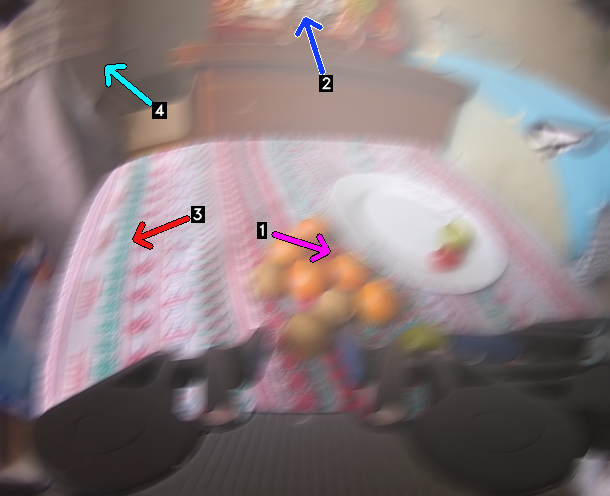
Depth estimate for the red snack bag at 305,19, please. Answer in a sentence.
From where the picture was taken, the red snack bag at 305,19 is about 0.404 m away.
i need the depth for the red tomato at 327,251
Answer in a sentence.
From the lens, the red tomato at 327,251 is about 0.228 m away.
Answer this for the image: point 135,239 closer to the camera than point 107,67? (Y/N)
Y
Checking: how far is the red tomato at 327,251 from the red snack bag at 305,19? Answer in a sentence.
The 3D distance between the red tomato at 327,251 and the red snack bag at 305,19 comes to 0.501 m.
